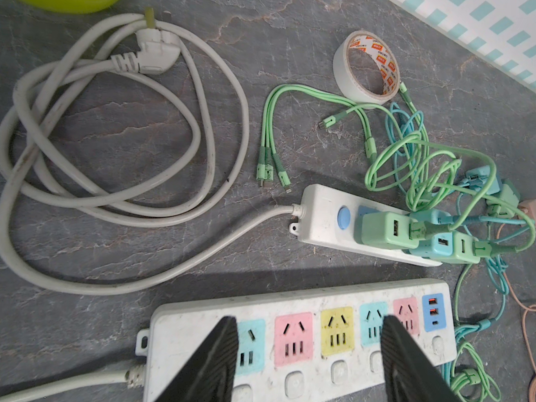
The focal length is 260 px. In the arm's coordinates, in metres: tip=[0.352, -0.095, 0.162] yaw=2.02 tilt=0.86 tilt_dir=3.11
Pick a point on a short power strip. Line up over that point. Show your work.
Short power strip: pixel (309, 354)
Spot straight below the gripper: (224, 291)
Offset right in the picture ≈ 0.064 m
Offset up in the picture ≈ -0.045 m
Picture right, in the arm's axes = (cos(yaw), sin(yaw)) = (cos(2.02), sin(2.02)) = (-0.434, 0.901)
Picture up, in the arm's axes = (-sin(yaw), cos(yaw)) = (-0.901, -0.434)
Move = offset right · picture right + offset up · picture up = 0.064 · (-0.434, 0.901) + (-0.045) · (-0.901, -0.434) = (0.013, 0.077) m
New position = tip + move = (0.352, -0.095) + (0.013, 0.077) = (0.365, -0.018) m
Distance to move = √(0.013² + 0.077²) = 0.078 m
Lined up to begin with (within 0.02 m)? 0.078 ≥ 0.02, so no
